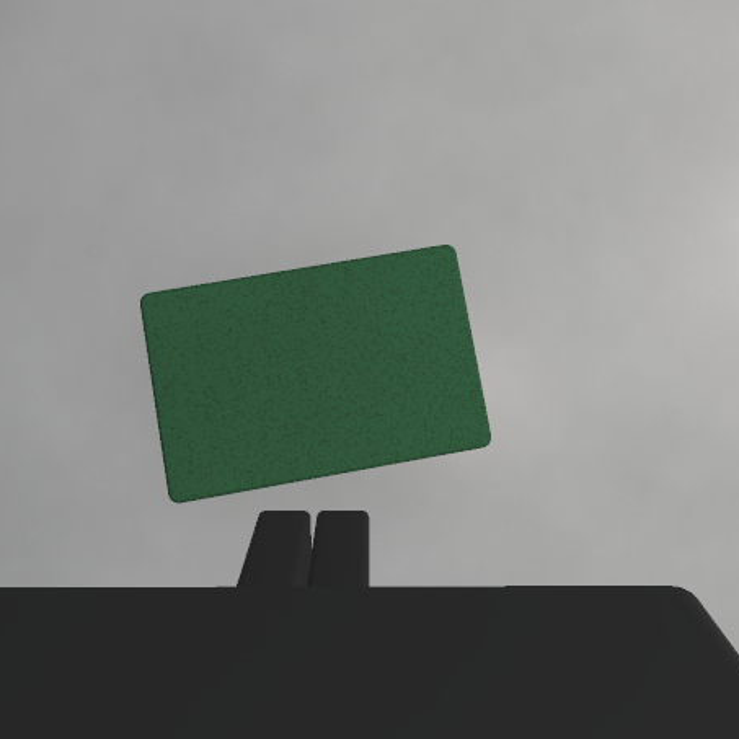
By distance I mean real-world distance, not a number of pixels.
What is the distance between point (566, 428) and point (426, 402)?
0.06 m

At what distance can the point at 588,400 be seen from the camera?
0.28 meters

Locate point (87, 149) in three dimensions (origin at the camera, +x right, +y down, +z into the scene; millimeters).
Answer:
(-102, -79, 278)

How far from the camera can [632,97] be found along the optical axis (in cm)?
29.1

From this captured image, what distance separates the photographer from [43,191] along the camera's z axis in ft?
0.91

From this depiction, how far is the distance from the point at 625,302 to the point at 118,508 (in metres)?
0.20

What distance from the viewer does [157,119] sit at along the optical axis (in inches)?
11.03

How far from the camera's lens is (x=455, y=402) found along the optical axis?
24.9cm

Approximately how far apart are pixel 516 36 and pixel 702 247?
10.5 cm

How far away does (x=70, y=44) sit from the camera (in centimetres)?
28.0

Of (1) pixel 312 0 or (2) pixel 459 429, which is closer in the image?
(2) pixel 459 429

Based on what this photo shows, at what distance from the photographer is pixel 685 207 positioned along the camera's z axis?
289 mm

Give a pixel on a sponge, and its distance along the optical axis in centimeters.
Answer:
(314, 372), 24.7 centimeters

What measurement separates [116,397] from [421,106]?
6.00 inches

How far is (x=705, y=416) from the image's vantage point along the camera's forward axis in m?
0.28

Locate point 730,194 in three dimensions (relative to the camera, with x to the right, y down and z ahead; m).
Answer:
(0.135, -0.065, 0.290)

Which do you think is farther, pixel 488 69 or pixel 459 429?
pixel 488 69
